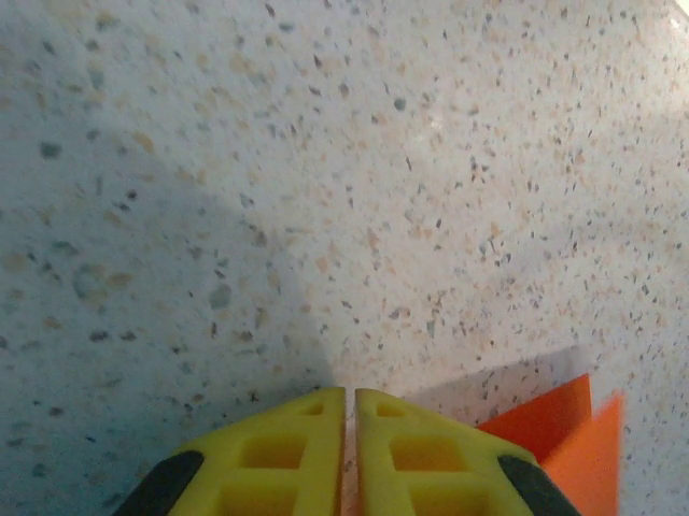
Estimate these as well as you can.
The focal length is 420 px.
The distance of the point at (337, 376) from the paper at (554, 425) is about 8.0 cm.
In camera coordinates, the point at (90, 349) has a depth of 7.5 cm.
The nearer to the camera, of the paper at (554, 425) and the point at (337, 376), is the point at (337, 376).
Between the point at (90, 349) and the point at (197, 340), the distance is 1.8 cm.
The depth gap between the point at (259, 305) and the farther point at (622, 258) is 5.9 cm.
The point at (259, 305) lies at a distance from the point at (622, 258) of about 13.2 cm.
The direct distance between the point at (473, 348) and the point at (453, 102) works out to 6.7 cm.
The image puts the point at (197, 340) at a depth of 8.3 cm.
